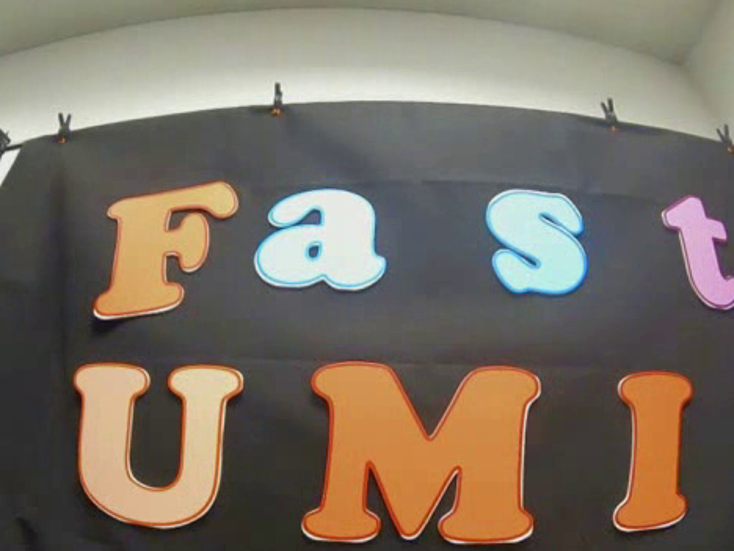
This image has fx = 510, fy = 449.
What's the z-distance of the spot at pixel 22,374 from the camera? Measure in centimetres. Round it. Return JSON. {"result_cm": 76}
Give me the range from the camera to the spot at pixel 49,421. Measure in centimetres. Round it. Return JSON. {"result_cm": 74}
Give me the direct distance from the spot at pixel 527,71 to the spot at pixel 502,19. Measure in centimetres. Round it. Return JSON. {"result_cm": 43}
